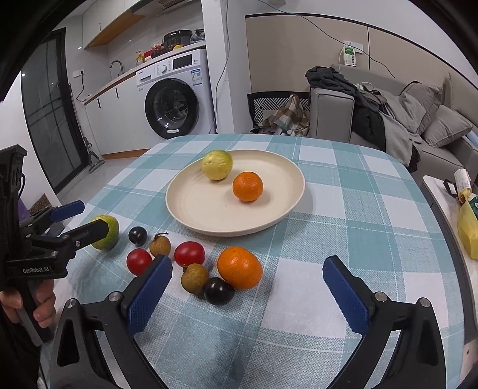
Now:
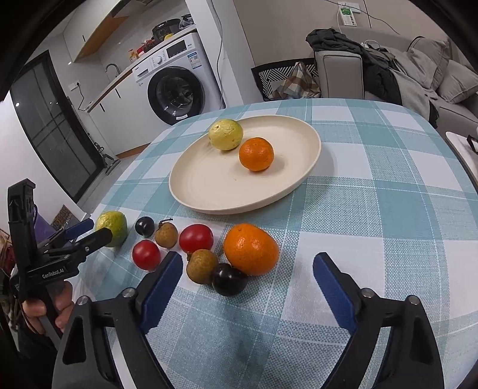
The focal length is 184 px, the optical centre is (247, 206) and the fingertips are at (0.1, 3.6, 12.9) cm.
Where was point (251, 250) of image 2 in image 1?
[242, 268]
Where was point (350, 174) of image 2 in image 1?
[326, 213]
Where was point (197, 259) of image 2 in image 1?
[193, 271]
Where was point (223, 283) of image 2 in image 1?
[213, 294]
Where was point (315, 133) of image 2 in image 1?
[300, 173]
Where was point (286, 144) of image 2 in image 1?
[273, 181]
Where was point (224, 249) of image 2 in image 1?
[218, 266]
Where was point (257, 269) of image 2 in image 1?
[244, 284]
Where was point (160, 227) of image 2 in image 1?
[156, 240]
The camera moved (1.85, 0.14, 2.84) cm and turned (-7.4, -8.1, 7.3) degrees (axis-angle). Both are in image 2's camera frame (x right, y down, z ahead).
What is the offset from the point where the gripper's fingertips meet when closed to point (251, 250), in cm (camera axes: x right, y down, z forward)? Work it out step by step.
In image 1: (242, 268)
Lens distortion: small
Corrected for the turn = (242, 268) rotated by (7.4, 8.1, -7.3) degrees = (274, 241)
Parallax in x = 274 - 251 = 23 px
Pixels from centre = 274 - 247 = 27 px
Depth = (focal length * move right - pixels from centre * move ahead) / parallax = (184 * 1.85 - 27 * 2.84) / 23 = (340.4 - 76.68) / 23 = 263.72 / 23 = 11.5 cm
Right of the camera = (x - centre x) * depth / focal length = (251 - 247) * 11.5 / 184 = 0.2 cm
Down from the camera = (y - centre y) * depth / focal length = (250 - 206) * 11.5 / 184 = 2.8 cm
From the fingertips = (right, down, depth) - fingertips = (0.2, 2.8, 11.5) - (0.1, 3.6, 12.9) = (0.1, -0.8, -1.4) cm
Between the fingers? maybe
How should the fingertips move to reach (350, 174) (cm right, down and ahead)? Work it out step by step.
In image 1: (326, 213)
Lens distortion: too large to triangulate
Estimated depth ~ 17.8 cm
Right of the camera ~ 11.4 cm
Down from the camera ~ -3.6 cm
From the fingertips = (right, down, depth) - fingertips = (11.4, -3.6, 17.8) - (0.1, 3.6, 12.9) = (11.3, -7.2, 4.9) cm
Between the fingers? no
